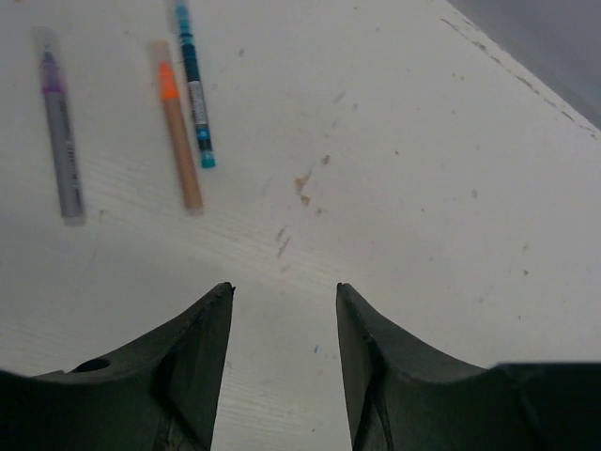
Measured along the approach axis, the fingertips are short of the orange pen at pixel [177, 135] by 13.3 cm.
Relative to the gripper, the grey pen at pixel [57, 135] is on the left.
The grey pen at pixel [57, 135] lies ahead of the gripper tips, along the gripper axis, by 11.1 cm.
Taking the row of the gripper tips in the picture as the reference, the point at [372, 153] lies above it.
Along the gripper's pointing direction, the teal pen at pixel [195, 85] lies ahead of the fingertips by 16.1 cm.
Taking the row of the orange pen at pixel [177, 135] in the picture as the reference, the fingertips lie below it.
